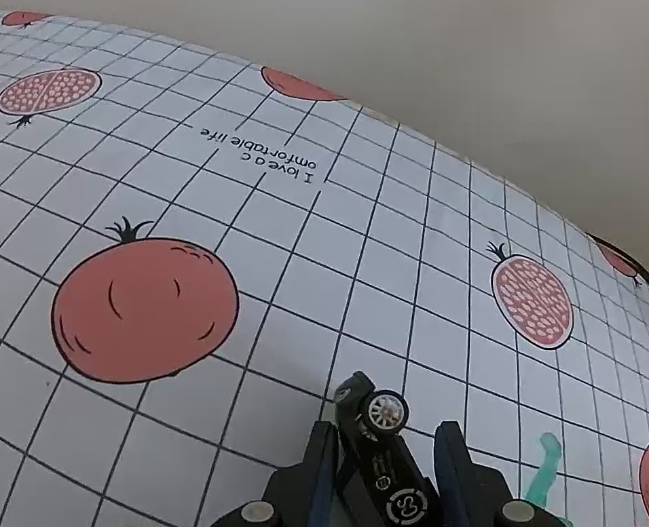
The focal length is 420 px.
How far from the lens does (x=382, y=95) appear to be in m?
0.279

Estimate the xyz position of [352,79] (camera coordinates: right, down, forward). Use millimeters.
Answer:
(16, -130, 274)

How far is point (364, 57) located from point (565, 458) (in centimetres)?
26.6

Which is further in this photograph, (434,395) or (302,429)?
(434,395)

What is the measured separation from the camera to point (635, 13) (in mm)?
189

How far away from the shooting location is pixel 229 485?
0.101 meters

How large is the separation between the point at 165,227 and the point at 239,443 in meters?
0.084

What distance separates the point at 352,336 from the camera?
0.146m

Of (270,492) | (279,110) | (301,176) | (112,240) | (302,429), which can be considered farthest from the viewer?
(279,110)

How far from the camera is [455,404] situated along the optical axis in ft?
0.462

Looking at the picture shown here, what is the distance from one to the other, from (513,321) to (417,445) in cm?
8.7

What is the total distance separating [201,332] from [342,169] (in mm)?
115

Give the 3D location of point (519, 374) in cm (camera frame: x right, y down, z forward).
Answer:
(8.3, 4.6, 16.0)

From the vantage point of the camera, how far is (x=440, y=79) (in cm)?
26.4

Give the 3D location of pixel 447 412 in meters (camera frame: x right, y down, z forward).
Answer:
(0.043, 0.053, 0.138)

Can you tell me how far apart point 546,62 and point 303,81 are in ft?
0.542

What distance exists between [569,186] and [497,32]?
0.462ft

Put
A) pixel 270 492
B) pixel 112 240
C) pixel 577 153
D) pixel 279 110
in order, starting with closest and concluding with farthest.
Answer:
pixel 270 492 < pixel 112 240 < pixel 279 110 < pixel 577 153

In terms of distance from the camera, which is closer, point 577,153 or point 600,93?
point 600,93

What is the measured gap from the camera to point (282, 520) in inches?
2.73

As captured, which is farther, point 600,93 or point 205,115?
point 600,93

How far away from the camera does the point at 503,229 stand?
0.226 meters

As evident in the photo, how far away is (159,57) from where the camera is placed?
231 millimetres
